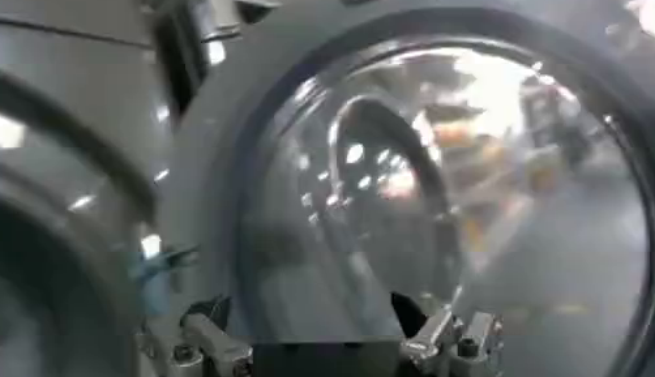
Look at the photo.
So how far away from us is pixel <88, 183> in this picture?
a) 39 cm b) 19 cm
a
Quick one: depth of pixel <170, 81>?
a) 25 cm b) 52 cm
b
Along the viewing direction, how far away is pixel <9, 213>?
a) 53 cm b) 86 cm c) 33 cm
c
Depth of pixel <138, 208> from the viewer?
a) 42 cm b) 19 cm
a
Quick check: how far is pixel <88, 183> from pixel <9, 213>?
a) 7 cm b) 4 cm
a
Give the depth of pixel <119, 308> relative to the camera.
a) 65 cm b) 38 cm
b
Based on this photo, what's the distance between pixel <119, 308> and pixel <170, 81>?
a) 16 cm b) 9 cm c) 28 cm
c
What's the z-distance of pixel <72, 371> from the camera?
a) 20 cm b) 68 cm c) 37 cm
c
